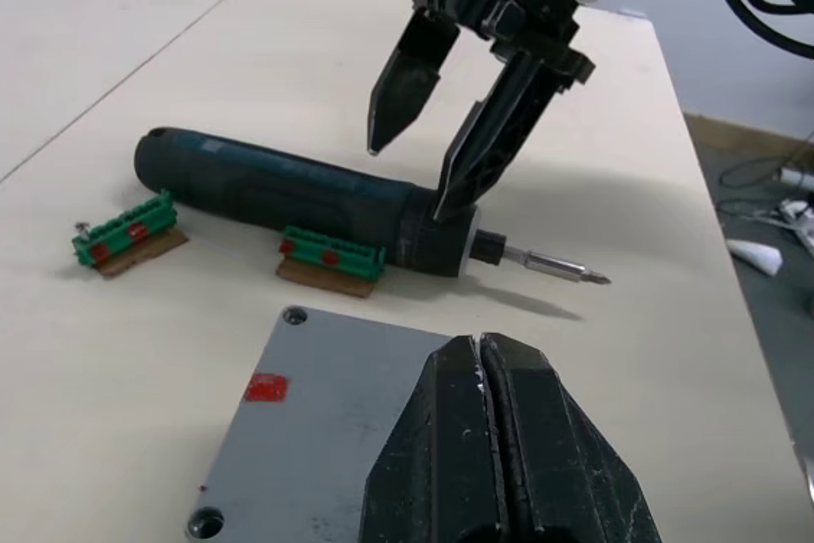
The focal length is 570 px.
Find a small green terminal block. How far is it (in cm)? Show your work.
Position in the image: (313, 248)
Edges: (283, 241), (383, 266)
Apparent size = √((383 − 283)² + (266 − 241)²) = 103 px
Physical size ≈ 4.5 cm
Distance from the camera = focal length × physical size ÷ apparent size = 570 × 4.5 ÷ 103 = 24.9 cm
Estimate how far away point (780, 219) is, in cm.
140.9
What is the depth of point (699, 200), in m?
0.342
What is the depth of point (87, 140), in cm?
29.8
